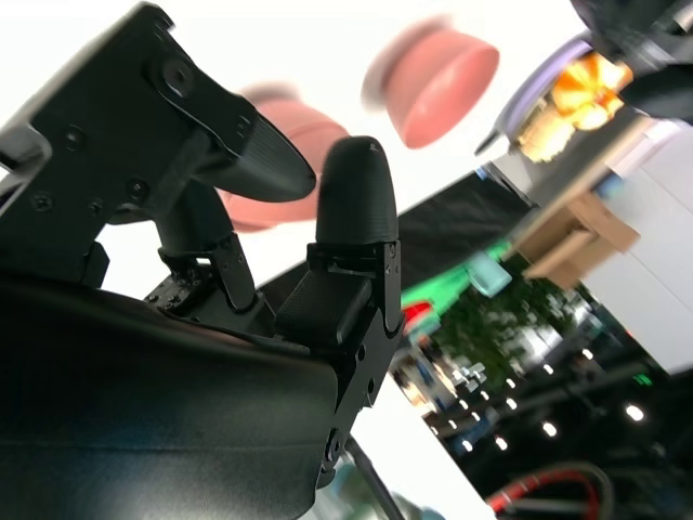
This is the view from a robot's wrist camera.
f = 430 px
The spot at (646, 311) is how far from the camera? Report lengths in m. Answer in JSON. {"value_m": 2.287}
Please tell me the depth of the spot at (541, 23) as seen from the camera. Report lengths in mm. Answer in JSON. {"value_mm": 522}
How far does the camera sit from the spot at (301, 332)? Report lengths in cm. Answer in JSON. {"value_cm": 11.0}
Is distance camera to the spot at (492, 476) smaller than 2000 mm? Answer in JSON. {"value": false}
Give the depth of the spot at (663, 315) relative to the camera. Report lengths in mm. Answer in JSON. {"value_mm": 2224}
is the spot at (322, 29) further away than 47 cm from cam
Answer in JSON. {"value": false}
